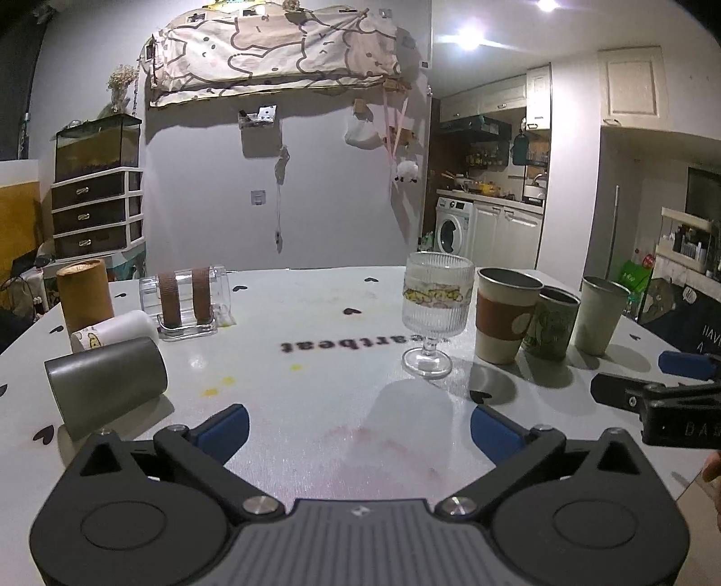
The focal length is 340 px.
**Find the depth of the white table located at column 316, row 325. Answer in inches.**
18.3 in

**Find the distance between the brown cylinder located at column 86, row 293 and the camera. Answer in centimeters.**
28.9 cm

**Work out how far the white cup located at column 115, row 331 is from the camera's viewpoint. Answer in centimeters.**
28.9 cm

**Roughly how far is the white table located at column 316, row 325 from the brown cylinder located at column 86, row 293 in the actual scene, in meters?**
0.310 m

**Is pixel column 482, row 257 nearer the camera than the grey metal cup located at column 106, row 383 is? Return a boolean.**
false

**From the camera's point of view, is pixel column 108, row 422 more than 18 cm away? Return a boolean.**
true

